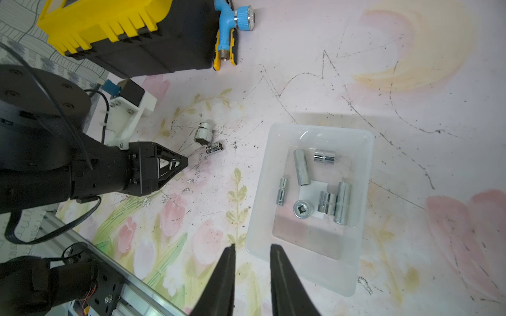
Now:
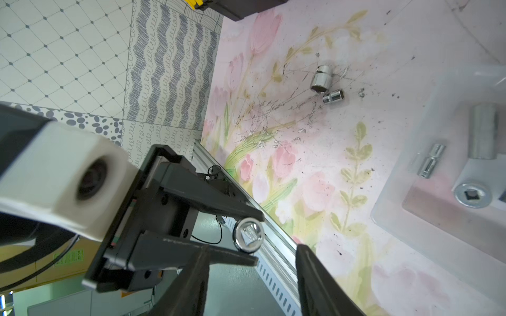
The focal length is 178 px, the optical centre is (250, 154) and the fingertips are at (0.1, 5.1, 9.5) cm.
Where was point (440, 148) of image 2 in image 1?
[285, 181]
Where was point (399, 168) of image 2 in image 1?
[262, 201]
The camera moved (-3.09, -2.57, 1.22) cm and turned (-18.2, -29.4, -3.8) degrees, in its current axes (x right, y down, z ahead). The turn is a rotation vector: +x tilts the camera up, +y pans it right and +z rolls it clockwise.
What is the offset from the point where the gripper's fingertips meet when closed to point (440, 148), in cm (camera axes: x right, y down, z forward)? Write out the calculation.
In image 1: (285, 181)
Lens distortion: small
Without the rotation = (285, 181) rotated by (18.2, 29.4, 3.8) degrees = (402, 129)
Disparity in x = 402 - 440 = -38 px
Pixels from centre = 402 - 250 = 152 px
Depth = (focal length * move right - pixels from centre * move ahead) / disparity = (178 * (-3.09) - 152 * 1.22) / (-38) = (-550.02 - 185.44) / (-38) = -735.46 / (-38) = 19.4 cm
Right of the camera ≈ 20.9 cm
Down from the camera ≈ -0.6 cm
From the fingertips = (right, down, depth) - fingertips = (20.9, -0.6, 19.4) - (0.1, 5.1, 9.5) = (20.8, -5.7, 9.9) cm
Would closing now pinch that exact spot? no
